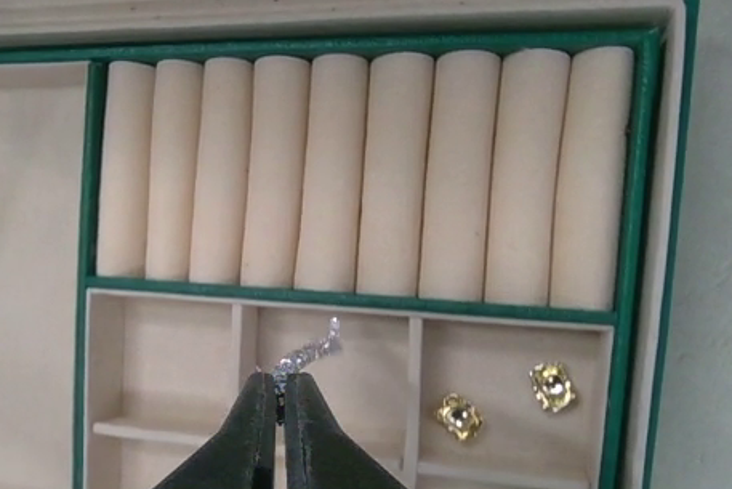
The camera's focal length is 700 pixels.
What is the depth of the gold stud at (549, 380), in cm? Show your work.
True span ≈ 1.3 cm
Edge pixels: (542, 362), (562, 410)
Span in the image = √((562 − 542)² + (410 − 362)²) = 52 px
Depth = focal length × true span ÷ span in the image = 700 × 1.3 ÷ 52 = 17.5 cm
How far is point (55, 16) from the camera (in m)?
0.201
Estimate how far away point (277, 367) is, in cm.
19.2
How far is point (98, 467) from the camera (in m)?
0.212
